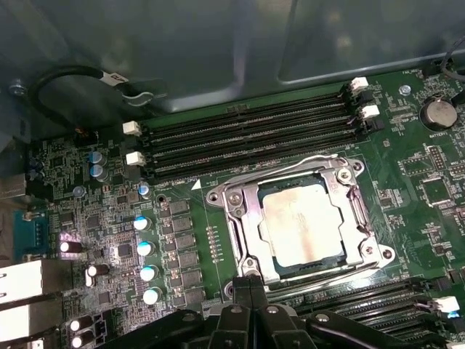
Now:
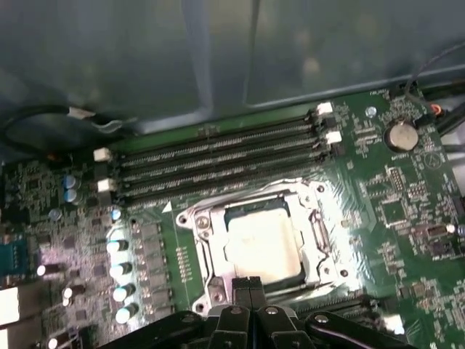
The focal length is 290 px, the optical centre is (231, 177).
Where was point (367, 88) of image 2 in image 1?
[400, 66]
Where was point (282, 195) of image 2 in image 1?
[318, 172]
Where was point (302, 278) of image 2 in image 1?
[343, 258]
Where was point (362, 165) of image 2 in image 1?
[399, 143]
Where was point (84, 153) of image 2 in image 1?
[110, 130]
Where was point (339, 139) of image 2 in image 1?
[377, 112]
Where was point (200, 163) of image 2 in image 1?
[231, 140]
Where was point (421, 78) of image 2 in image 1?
[454, 56]
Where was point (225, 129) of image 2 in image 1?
[256, 107]
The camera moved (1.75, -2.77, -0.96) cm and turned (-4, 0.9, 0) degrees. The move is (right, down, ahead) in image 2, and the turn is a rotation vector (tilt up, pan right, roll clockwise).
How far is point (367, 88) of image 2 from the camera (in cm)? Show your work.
Match in image 1: (400, 66)
Lens distortion: small
With the camera's turn undone = (400, 66) rotated by (4, -0.9, 0) degrees = (399, 43)
Disparity in y = 43 - 88 = -45 px
Pixels from centre = 43 - 177 = -134 px
Depth = (focal length * move down - pixels from centre * move ahead) / disparity = (290 * (-2.77) - (-134) * (-0.96)) / (-45) = (-803.3 - 128.64) / (-45) = -931.94 / (-45) = 20.7 cm
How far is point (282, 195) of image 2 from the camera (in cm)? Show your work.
Match in image 1: (318, 172)
Lens distortion: small
With the camera's turn undone = (318, 172) rotated by (4, -0.9, 0) degrees = (313, 152)
Disparity in y = 152 - 195 = -43 px
Pixels from centre = 152 - 177 = -25 px
Depth = (focal length * move down - pixels from centre * move ahead) / disparity = (290 * (-2.77) - (-25) * (-0.96)) / (-43) = (-803.3 - 24) / (-43) = -827.3 / (-43) = 19.2 cm
